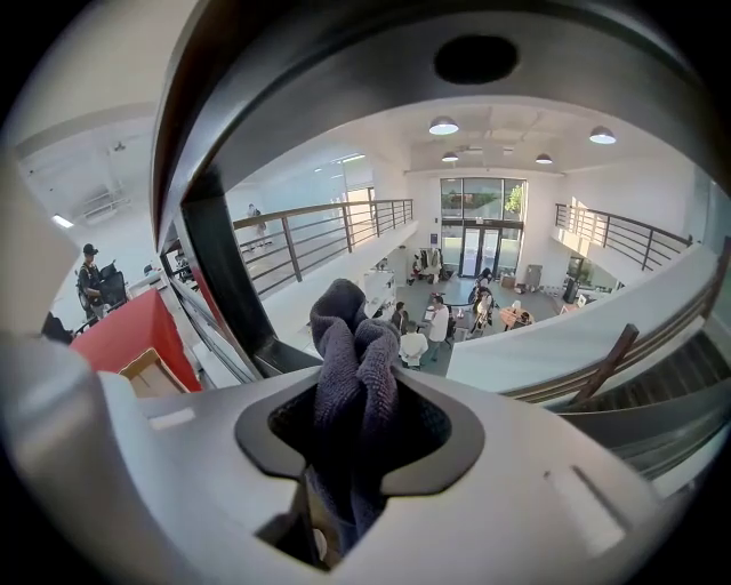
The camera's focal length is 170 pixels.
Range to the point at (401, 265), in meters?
7.556

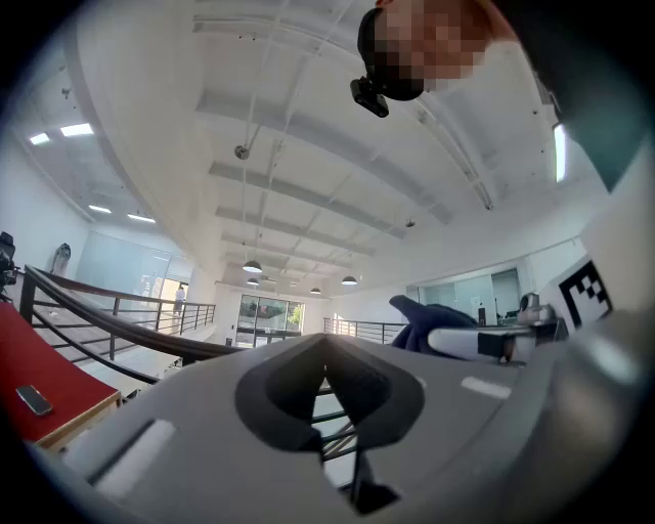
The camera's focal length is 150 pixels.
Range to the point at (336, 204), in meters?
3.480

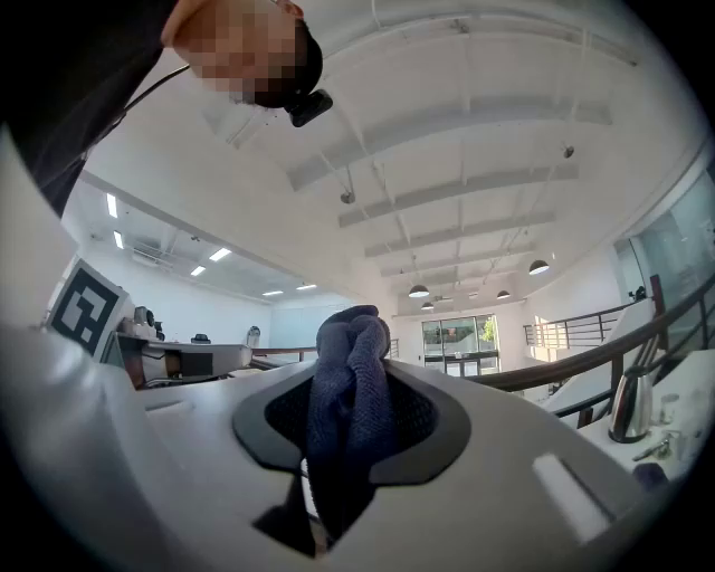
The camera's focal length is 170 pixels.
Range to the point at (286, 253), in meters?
2.328

